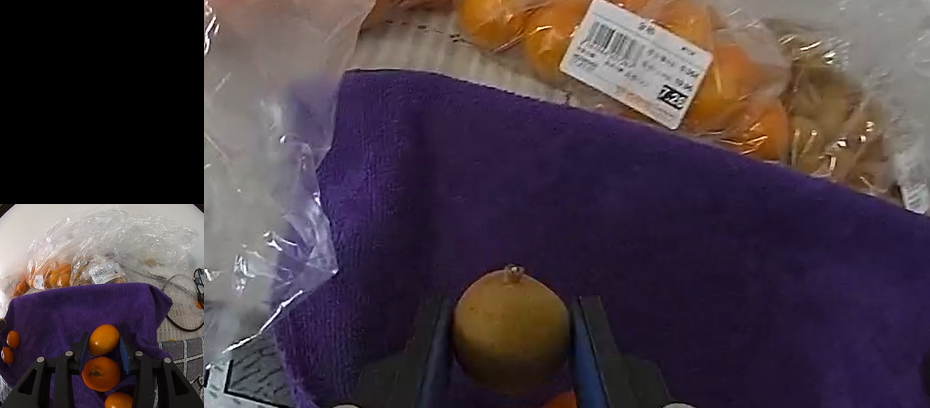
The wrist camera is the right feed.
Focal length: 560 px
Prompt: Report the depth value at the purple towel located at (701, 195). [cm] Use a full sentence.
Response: The distance from the camera to the purple towel located at (701, 195) is 19.4 cm.

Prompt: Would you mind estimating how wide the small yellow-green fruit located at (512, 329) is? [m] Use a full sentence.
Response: To grasp the small yellow-green fruit located at (512, 329), the gripper must open about 0.024 m.

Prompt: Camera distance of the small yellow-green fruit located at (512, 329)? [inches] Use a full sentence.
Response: The distance between the lens and the small yellow-green fruit located at (512, 329) is 4.1 in.

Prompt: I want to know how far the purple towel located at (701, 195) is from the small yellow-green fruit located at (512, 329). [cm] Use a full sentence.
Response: Taking depth into account, the purple towel located at (701, 195) and the small yellow-green fruit located at (512, 329) are 11.5 cm apart.

